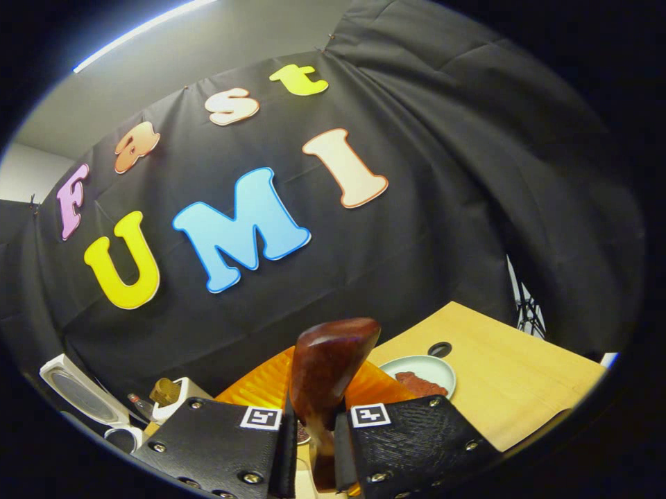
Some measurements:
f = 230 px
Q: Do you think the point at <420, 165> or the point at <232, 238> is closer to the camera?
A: point at <232, 238>
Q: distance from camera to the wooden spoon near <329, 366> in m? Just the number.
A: 0.060
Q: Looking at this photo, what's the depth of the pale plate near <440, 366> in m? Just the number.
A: 0.338
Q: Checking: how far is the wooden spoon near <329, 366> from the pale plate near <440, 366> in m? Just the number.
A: 0.409
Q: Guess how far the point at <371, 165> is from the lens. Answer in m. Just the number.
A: 0.662
